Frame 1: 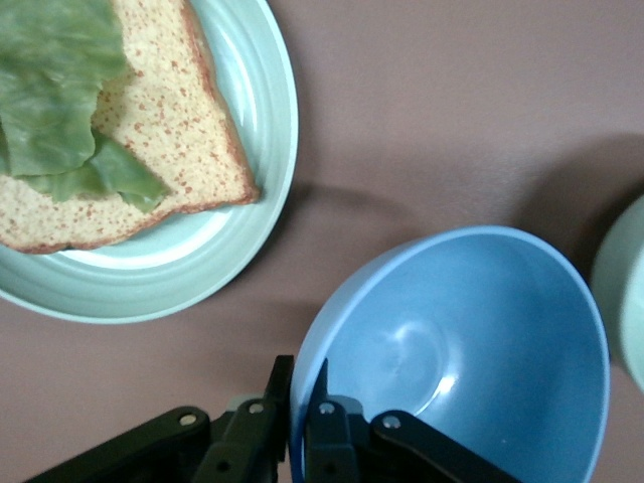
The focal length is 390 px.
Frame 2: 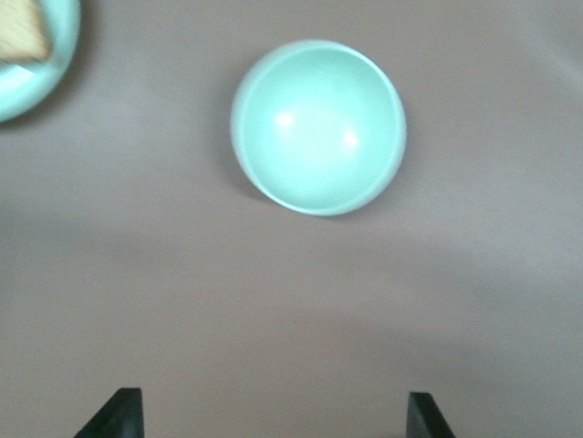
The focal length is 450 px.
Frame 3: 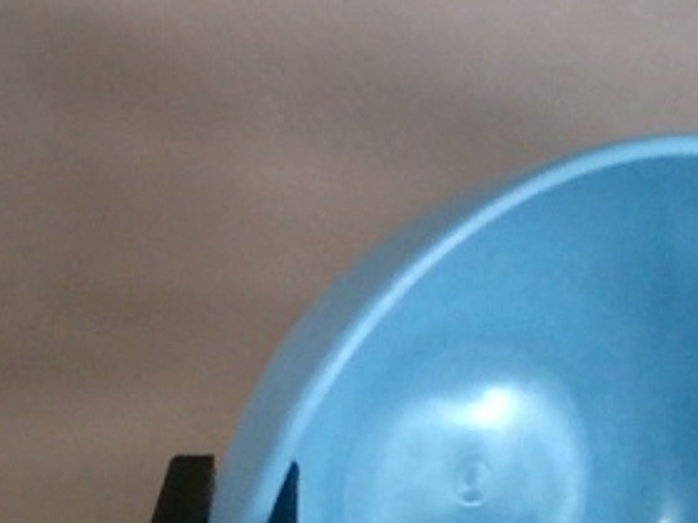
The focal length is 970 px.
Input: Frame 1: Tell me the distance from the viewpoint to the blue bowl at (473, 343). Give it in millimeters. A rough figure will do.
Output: 189
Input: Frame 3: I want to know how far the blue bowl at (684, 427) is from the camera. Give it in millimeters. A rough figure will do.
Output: 196
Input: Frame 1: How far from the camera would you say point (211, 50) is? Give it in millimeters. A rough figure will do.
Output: 186
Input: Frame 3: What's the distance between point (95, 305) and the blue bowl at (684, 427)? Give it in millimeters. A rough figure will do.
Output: 182
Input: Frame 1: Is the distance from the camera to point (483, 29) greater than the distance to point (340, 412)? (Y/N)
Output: Y.
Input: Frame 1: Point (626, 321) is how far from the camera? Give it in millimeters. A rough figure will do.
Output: 169
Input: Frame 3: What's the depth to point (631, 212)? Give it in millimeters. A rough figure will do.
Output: 165
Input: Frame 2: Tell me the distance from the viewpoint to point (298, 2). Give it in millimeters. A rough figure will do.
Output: 411
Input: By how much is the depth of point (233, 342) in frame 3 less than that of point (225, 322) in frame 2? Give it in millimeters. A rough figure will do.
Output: 107
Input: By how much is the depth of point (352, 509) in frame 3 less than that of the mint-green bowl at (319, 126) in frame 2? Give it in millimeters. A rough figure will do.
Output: 218
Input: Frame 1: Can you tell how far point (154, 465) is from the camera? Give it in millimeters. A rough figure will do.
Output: 98
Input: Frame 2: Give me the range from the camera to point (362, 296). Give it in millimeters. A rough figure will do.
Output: 433
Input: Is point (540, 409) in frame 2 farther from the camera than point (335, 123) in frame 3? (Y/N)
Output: Y.
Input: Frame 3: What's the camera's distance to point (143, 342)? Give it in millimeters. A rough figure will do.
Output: 313
